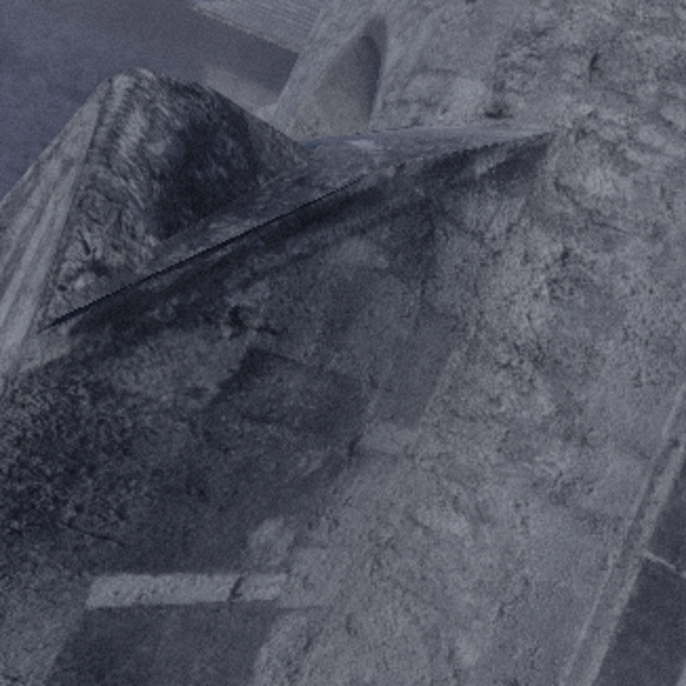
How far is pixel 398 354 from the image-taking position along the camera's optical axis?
211 centimetres

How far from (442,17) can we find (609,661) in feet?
8.32

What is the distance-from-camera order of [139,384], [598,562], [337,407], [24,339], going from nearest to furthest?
1. [24,339]
2. [139,384]
3. [337,407]
4. [598,562]

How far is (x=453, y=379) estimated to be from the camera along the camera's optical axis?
231 centimetres

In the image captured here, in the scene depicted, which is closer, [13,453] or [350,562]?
[13,453]

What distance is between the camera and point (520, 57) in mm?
2330

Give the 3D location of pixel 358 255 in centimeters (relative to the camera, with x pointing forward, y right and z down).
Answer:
(189, 5, -25)

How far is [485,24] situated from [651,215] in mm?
1050

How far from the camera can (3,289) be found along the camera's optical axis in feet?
5.75

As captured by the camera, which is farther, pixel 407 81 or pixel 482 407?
pixel 407 81

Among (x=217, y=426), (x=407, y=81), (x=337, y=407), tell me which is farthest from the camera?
(x=407, y=81)

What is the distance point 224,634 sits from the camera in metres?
2.11

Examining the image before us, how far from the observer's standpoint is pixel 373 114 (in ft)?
9.70

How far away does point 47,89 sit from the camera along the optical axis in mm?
8554

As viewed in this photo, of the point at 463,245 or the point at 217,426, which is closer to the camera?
the point at 217,426

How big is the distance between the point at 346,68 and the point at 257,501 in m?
2.65

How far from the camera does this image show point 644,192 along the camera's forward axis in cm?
209

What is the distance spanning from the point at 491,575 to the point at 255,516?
2.52 feet

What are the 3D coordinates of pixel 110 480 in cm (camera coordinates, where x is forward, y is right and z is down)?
(173, -52, 30)

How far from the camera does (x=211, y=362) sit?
1762mm

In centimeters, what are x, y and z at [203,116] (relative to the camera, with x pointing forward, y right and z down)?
(173, -35, -58)

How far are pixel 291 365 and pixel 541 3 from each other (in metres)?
1.65

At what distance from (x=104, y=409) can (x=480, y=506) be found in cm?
119
